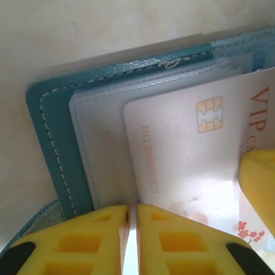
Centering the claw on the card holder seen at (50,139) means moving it 23 millimeters to the left and 34 millimeters up.
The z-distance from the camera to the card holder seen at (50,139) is 75 millimeters.
